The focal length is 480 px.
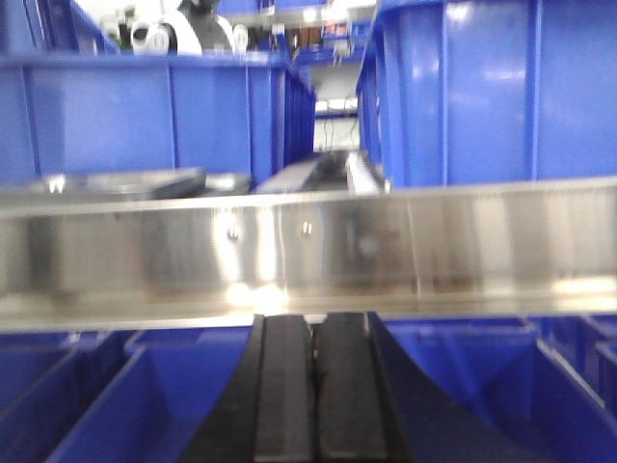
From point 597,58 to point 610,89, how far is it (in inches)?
1.00

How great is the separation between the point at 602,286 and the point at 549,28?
0.617ft

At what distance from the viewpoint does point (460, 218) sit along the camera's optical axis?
1.099 feet

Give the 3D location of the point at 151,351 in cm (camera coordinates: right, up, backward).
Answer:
(-29.5, -25.8, -91.1)

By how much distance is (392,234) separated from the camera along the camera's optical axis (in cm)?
34.5

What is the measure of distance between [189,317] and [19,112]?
0.43 meters

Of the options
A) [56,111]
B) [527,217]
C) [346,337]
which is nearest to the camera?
[346,337]

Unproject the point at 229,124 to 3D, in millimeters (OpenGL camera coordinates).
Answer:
(-101, 120, -627)

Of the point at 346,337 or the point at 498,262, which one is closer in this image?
the point at 346,337

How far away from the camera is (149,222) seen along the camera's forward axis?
0.36 metres

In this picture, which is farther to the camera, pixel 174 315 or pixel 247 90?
pixel 247 90

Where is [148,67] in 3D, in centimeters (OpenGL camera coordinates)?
(-20.0, 18.9, -60.7)

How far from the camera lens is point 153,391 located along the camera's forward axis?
911mm

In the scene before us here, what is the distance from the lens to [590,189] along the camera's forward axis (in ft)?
1.06

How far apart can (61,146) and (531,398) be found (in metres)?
0.89

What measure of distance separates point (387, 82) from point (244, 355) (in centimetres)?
35.4

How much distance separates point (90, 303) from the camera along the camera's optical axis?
0.37 m

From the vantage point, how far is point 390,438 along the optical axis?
72 millimetres

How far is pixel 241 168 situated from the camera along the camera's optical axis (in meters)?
0.64

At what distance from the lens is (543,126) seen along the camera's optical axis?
1.183 ft

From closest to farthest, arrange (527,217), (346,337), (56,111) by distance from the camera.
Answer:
(346,337) → (527,217) → (56,111)

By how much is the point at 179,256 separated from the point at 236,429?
302mm

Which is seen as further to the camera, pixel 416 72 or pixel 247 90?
pixel 247 90
